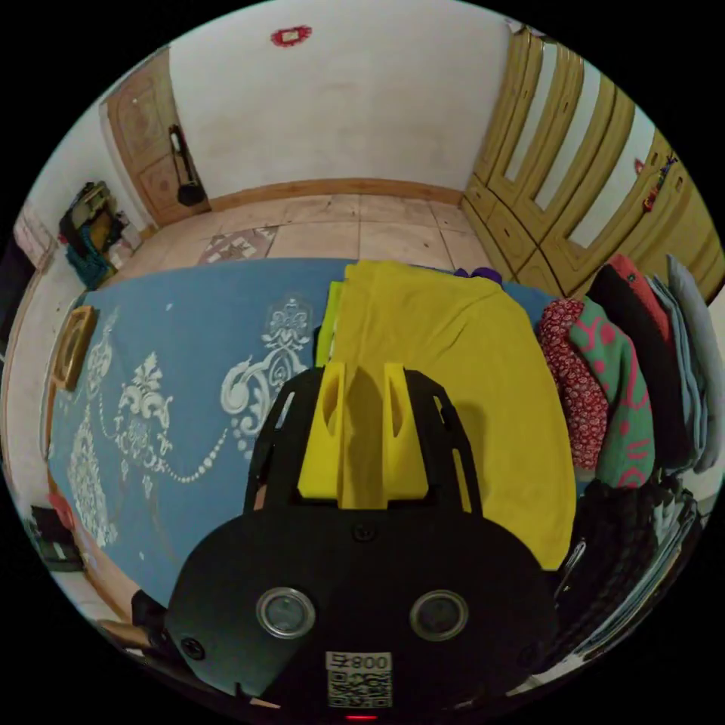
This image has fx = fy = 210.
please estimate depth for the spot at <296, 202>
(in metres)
1.574 m
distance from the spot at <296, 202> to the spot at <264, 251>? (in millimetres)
763 mm
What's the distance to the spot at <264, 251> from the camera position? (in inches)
52.1 in
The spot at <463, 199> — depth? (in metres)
1.594 m
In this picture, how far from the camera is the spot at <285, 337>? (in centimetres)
44.3 cm
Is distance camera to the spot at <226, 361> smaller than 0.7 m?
yes
